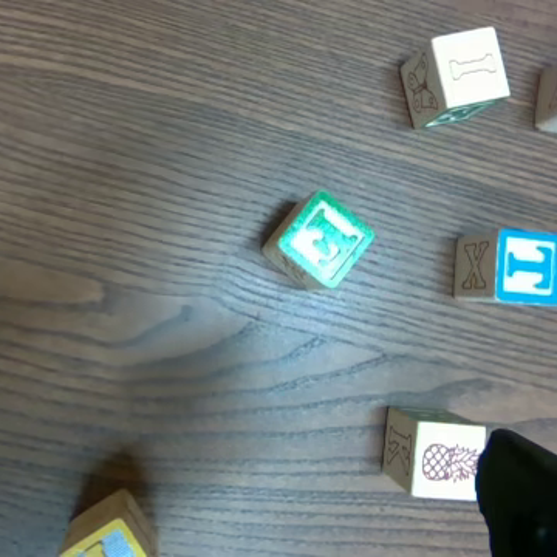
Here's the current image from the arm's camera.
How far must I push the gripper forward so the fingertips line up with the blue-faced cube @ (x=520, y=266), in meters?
0.120m
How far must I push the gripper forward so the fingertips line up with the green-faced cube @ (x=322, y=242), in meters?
0.117m
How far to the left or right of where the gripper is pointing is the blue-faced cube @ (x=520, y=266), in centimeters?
13.0cm right
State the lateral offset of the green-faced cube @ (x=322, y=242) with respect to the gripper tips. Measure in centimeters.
4.5cm right
